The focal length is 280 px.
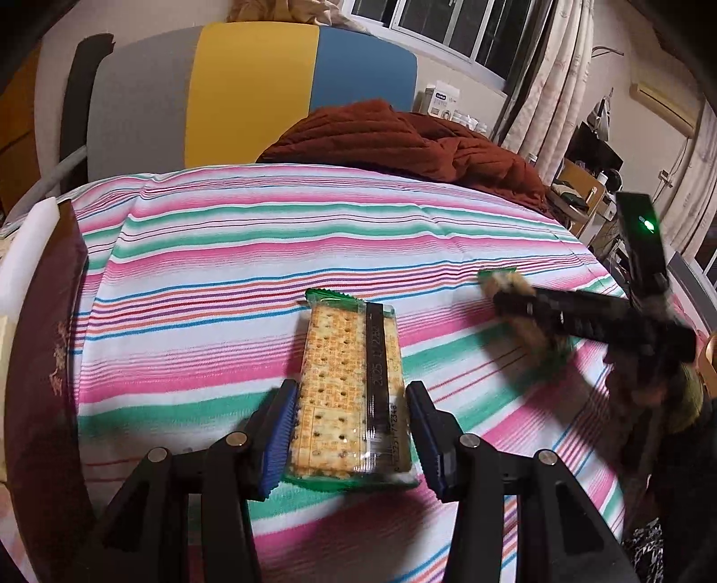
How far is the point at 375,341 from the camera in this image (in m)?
0.13

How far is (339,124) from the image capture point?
35.0 centimetres

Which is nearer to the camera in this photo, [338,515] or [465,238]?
[338,515]

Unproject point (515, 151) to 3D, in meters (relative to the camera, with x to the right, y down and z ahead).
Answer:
(0.951, -0.944, 1.200)

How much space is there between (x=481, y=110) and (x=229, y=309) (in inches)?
65.27

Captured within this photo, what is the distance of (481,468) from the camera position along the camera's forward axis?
6.1 cm

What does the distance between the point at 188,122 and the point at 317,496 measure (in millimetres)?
911

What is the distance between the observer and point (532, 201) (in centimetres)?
53.8

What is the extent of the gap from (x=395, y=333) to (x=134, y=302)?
0.516ft

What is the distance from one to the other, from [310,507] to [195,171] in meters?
0.36

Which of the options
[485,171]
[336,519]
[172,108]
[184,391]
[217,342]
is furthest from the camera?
[172,108]

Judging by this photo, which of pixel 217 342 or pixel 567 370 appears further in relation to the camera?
pixel 567 370

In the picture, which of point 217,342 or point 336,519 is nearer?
point 336,519

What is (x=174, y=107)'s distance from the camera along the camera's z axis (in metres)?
0.50

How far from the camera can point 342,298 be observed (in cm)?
14.7

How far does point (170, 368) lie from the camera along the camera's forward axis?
0.11 metres

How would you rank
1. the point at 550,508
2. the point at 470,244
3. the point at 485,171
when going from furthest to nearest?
the point at 485,171
the point at 470,244
the point at 550,508

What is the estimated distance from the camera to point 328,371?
11.5cm

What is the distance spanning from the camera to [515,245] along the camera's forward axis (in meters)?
0.33

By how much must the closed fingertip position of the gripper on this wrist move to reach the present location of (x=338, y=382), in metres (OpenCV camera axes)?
(-0.006, -0.006, -0.019)

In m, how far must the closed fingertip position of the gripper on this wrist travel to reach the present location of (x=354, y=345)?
0.02

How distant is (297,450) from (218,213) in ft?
0.69

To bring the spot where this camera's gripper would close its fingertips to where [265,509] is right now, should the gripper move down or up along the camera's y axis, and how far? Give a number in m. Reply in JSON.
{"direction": "down", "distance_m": 0.042}

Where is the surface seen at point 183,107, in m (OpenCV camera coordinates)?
(-0.492, -0.599, 0.517)

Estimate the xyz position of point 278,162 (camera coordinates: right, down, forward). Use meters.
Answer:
(-0.121, -0.245, 0.387)

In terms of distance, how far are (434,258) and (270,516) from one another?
234 millimetres

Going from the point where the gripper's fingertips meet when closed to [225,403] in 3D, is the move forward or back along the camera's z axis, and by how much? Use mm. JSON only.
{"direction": "back", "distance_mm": 19}
